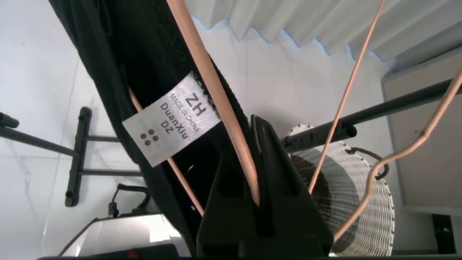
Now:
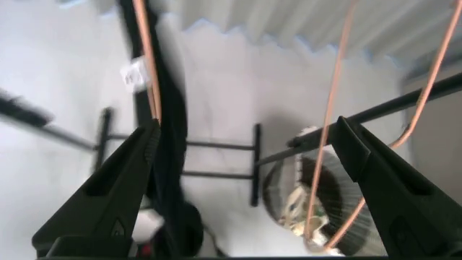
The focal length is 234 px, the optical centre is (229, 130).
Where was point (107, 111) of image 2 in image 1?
[86, 111]
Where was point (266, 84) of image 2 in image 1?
[253, 81]
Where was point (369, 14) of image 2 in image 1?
[355, 10]
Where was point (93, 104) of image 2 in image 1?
[67, 105]
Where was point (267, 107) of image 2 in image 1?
[254, 105]
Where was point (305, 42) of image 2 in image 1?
[291, 38]
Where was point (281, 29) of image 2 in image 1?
[267, 25]
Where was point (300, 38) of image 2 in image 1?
[286, 34]
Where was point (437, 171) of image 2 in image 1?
[419, 164]
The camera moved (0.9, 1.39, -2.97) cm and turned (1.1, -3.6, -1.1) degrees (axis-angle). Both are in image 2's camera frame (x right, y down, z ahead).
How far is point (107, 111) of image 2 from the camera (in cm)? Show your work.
Match in image 1: (86, 111)
Lens distortion: small
Without the rotation = (86, 111) rotated by (-1.1, 3.6, 1.1) degrees = (106, 114)
Shift in y = 114 - 111 = 3 px, too small to triangulate
Depth ~ 102.2 cm
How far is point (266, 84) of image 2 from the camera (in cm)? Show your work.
Match in image 1: (253, 81)
Lens distortion: small
Without the rotation = (253, 81) rotated by (-1.1, 3.6, 1.1) degrees = (269, 86)
Shift in x = 269 - 266 = 3 px, too small to triangulate
Depth ~ 124.5 cm
